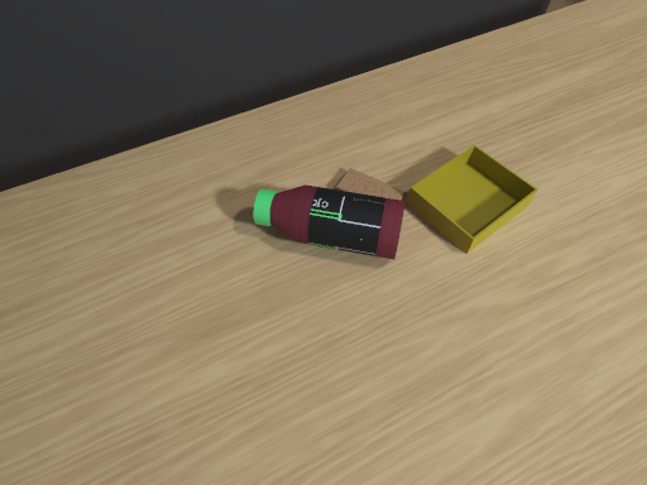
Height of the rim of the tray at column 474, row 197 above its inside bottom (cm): 2.0cm
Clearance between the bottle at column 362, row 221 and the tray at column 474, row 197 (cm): 2.2cm
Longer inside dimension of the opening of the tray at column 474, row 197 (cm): 8.0cm
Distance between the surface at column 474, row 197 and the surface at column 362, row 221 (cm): 13.0cm
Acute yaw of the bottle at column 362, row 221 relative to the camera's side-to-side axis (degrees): 13 degrees
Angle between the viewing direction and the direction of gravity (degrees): 34 degrees
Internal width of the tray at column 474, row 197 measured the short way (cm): 6.8cm
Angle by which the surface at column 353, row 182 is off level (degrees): 0 degrees
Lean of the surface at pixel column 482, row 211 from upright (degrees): 90 degrees
